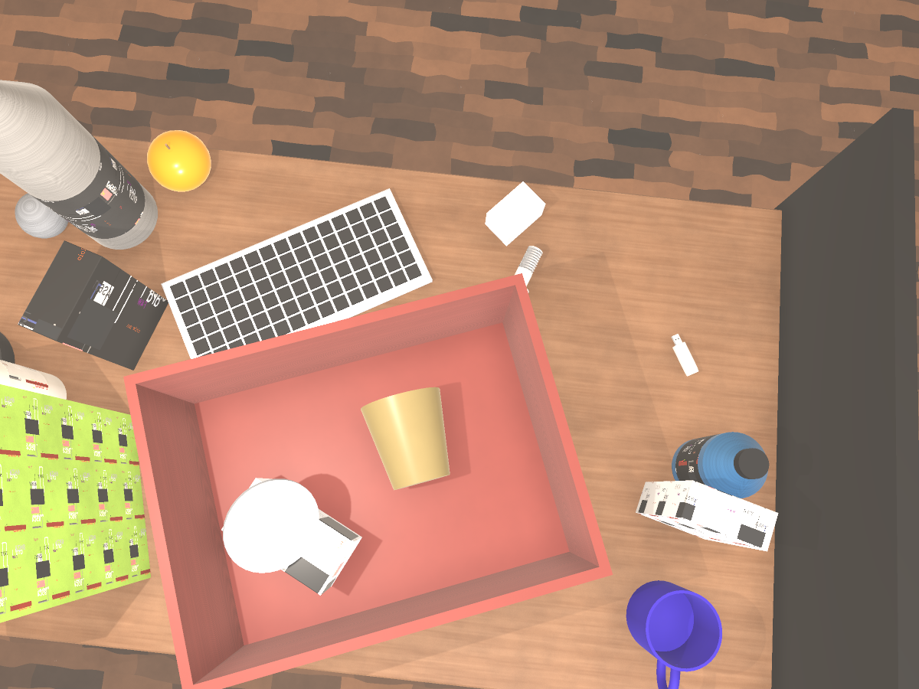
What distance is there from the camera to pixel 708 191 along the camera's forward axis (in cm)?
173.8

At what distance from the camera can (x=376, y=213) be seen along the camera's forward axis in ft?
2.96

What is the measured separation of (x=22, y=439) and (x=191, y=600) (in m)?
0.21

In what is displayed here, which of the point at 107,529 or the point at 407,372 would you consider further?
the point at 407,372

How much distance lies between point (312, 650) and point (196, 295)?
17.29 inches

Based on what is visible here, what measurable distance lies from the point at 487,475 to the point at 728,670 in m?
0.34

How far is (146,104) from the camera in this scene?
5.758 feet

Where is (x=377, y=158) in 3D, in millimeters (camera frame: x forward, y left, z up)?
(1739, 196, 444)

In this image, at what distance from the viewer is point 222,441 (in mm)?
856

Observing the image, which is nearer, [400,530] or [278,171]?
[400,530]

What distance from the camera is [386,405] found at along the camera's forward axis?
0.78m

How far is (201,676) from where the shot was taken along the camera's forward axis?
0.67 metres

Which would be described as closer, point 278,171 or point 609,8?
point 278,171

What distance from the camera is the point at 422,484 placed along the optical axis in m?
0.85

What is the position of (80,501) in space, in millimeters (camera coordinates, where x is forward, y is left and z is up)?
(699, 363, -151)

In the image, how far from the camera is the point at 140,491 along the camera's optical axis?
0.84 metres

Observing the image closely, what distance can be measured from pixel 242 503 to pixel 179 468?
0.311ft
